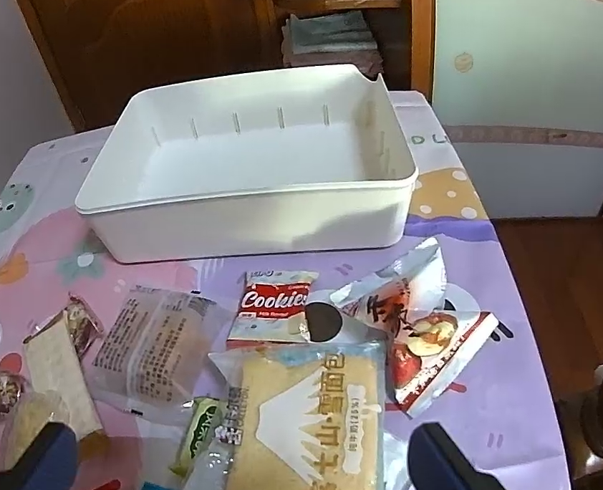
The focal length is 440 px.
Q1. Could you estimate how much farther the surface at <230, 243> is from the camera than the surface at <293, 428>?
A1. Just about 15.1cm.

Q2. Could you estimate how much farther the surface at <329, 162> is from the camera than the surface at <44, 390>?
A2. Just about 21.7cm.

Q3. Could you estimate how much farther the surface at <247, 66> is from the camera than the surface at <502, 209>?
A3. Just about 25.7cm.

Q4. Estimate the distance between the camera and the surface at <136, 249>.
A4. Approximately 40.9cm.

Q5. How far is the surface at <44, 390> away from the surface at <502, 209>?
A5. Close to 136.7cm.

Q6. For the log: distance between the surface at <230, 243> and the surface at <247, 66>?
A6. Roughly 137.0cm.

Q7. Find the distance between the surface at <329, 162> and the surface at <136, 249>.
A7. Best guess: 24.7cm.

